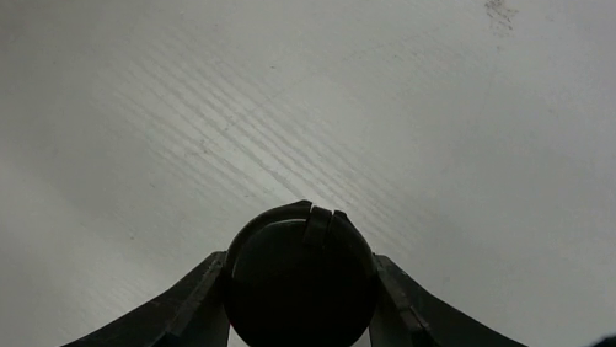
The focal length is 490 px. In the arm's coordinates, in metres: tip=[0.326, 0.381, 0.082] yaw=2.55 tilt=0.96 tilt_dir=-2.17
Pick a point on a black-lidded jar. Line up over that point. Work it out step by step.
Black-lidded jar: pixel (301, 309)
Going straight down, the gripper lands at: (298, 264)
Gap right in the picture ≈ 0.001 m
Gap up in the picture ≈ -0.010 m
Picture right, in the arm's axes = (cos(yaw), sin(yaw)) = (cos(2.55), sin(2.55)) = (-0.830, 0.558)
Picture up, in the arm's axes = (-sin(yaw), cos(yaw)) = (-0.558, -0.830)
Move = gap right × picture right + gap up × picture up = 0.001 × (-0.830, 0.558) + (-0.010) × (-0.558, -0.830) = (0.005, 0.009) m
Target = tip + move = (0.326, 0.381) + (0.005, 0.009) = (0.331, 0.390) m
Length of the move = √(0.005² + 0.009²) = 0.010 m
Lined up already (within 0.02 m)? 0.010 < 0.02, so yes
